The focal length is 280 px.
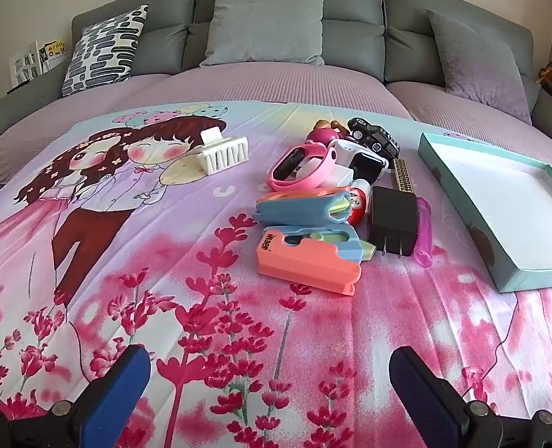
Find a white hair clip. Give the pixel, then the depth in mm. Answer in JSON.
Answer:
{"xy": [223, 153], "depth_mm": 290}

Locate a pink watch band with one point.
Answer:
(302, 167)

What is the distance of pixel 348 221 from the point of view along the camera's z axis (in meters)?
0.220

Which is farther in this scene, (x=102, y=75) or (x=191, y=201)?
(x=102, y=75)

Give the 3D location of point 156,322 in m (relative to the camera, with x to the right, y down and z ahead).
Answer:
(-0.075, 0.060, 0.158)

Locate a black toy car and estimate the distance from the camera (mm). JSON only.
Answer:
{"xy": [373, 132], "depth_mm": 300}

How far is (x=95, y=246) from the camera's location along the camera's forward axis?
213mm

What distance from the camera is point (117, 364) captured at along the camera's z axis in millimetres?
82

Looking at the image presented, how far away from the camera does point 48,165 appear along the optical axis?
1.114 ft

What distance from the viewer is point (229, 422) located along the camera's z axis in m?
0.114

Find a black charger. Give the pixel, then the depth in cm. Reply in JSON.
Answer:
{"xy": [393, 221], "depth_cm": 20.4}

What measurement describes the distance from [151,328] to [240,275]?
0.070 metres

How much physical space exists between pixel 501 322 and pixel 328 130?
0.253 meters

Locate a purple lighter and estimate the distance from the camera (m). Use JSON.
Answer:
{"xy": [424, 236], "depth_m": 0.208}

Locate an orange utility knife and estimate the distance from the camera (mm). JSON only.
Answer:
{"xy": [306, 264], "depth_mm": 178}

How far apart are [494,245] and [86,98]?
1.142 m

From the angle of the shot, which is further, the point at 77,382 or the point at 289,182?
the point at 289,182

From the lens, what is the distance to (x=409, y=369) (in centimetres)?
8.4

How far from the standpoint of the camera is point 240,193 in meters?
0.268

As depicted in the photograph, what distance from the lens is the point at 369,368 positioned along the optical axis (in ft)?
0.446

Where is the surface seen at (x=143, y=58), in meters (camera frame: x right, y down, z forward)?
(-0.544, -0.731, 0.962)

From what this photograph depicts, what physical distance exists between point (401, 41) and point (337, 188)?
3.403 ft

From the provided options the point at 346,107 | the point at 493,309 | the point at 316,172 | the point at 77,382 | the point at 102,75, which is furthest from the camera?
the point at 102,75
